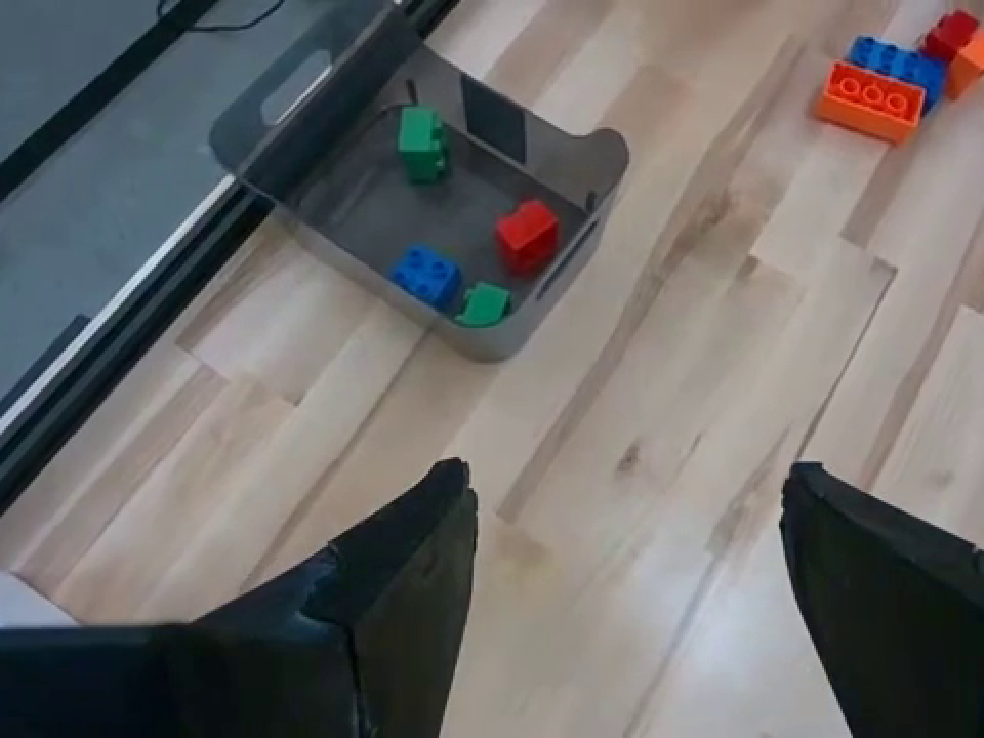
For the orange block at (868, 101) to get to the red cube at (527, 228), it must be dragged across the image to the left.
Along the image's vertical axis, the red cube at (527, 228) is displaced from the orange block at (868, 101) in this direction: down.
